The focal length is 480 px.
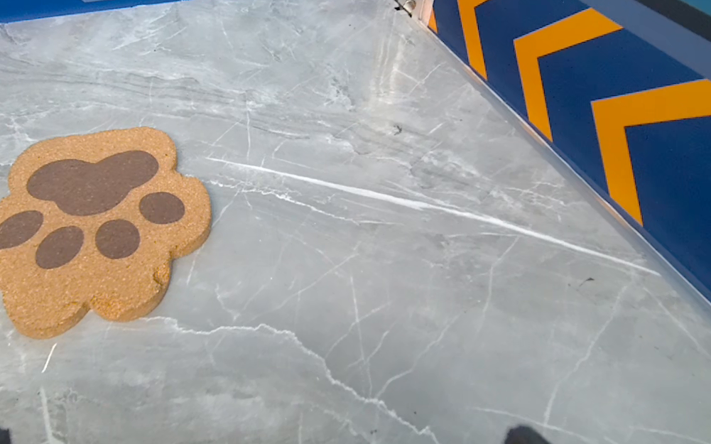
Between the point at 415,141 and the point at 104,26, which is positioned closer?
the point at 415,141

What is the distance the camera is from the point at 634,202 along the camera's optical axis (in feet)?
1.151

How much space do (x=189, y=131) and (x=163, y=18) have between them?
0.476 feet

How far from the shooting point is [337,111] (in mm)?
311

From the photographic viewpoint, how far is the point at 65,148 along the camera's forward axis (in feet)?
0.800

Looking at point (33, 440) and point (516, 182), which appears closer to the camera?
point (33, 440)

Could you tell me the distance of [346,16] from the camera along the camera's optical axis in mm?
396

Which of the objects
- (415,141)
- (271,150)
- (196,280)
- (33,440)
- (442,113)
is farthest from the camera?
(442,113)

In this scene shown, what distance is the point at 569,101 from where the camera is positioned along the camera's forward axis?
37.4cm

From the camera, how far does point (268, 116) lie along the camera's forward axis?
298 millimetres

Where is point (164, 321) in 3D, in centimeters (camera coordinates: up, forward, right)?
(-4.0, 19.9, -8.3)

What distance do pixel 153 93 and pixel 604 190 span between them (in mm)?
317

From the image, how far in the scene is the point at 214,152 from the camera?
0.270 metres

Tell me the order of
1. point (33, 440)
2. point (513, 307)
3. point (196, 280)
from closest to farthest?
1. point (33, 440)
2. point (196, 280)
3. point (513, 307)

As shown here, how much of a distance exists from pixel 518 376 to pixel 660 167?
0.187 metres

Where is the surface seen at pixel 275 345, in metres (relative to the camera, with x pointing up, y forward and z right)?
(-0.048, 0.203, -0.035)

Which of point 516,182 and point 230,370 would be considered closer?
point 230,370

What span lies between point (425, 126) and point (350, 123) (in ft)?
0.155

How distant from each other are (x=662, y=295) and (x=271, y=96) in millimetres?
229

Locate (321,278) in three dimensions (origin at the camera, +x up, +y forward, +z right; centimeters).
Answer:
(-2.4, 22.7, -1.8)

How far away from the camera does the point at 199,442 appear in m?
0.174

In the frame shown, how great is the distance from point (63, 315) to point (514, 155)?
0.256 m

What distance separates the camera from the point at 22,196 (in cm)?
21.8
